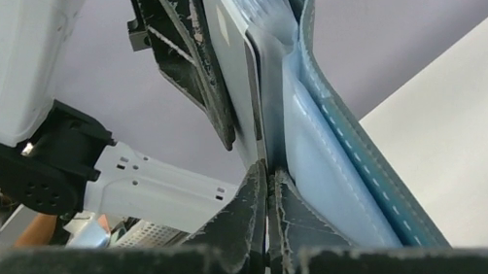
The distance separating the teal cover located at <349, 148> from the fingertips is 5 cm.
